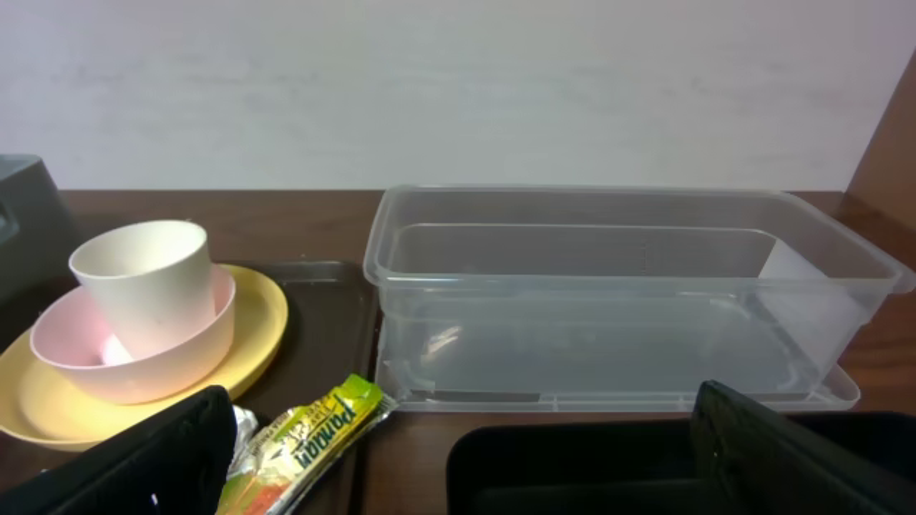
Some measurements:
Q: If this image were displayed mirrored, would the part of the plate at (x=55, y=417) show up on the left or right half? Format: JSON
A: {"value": "right"}
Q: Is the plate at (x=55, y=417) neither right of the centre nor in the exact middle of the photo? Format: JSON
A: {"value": "yes"}
